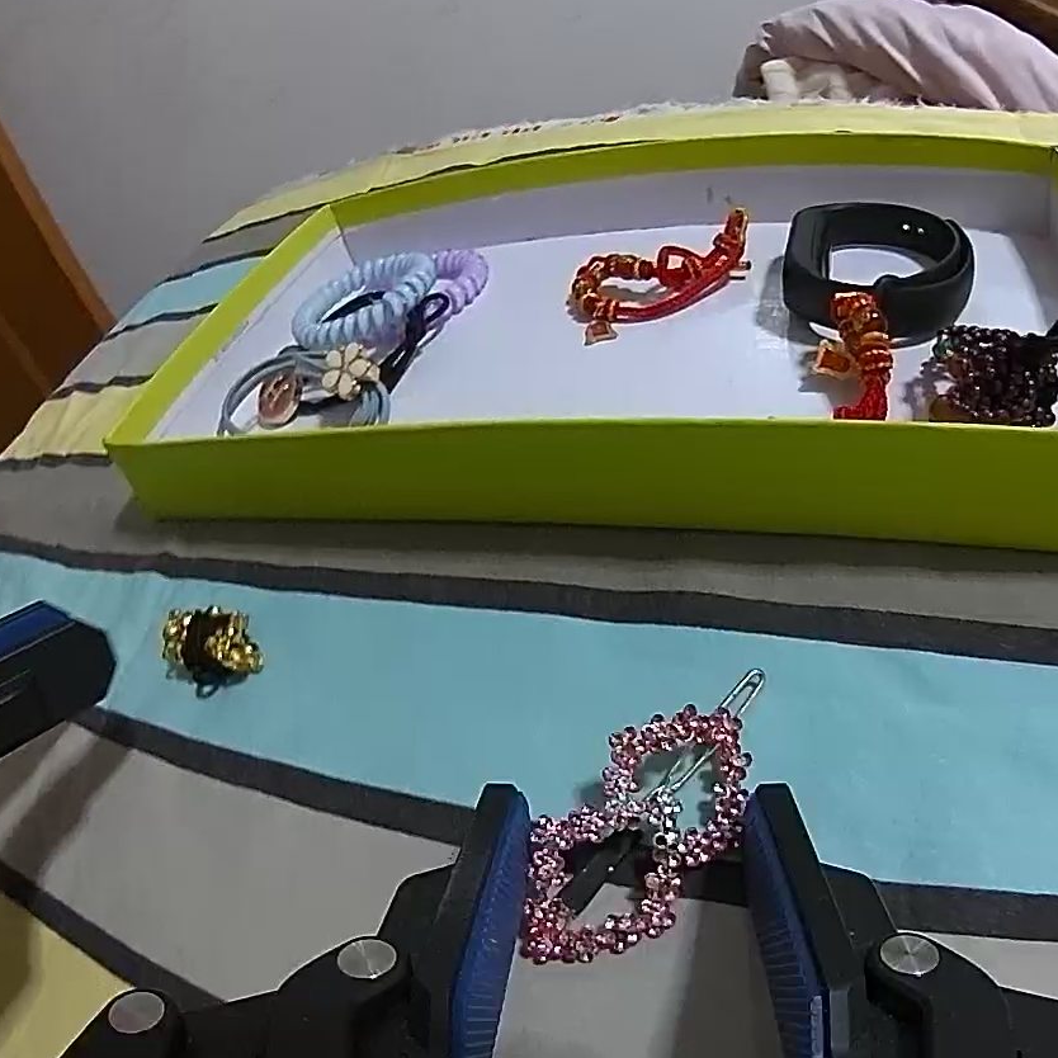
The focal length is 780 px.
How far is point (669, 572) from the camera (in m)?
0.16
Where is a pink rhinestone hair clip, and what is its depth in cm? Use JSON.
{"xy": [553, 938], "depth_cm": 12.1}
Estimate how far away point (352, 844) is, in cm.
14.0
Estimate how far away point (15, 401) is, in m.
0.85
